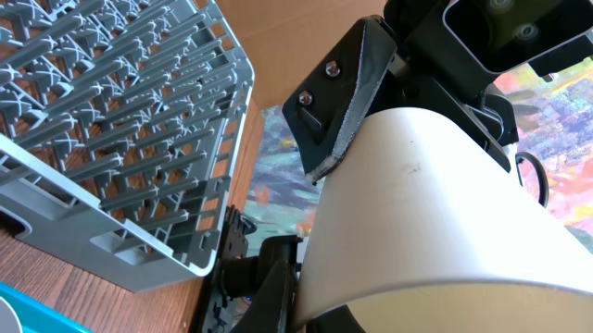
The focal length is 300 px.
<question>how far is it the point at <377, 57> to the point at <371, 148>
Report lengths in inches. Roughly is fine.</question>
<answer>2 in</answer>
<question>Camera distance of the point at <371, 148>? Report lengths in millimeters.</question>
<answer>98 mm</answer>
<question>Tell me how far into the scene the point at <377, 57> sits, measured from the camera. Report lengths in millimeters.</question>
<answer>129 mm</answer>
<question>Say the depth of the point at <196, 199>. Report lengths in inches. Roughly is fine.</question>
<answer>18 in</answer>
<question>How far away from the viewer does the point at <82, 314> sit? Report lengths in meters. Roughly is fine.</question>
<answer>0.31 m</answer>
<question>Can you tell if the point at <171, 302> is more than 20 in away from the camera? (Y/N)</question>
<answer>N</answer>
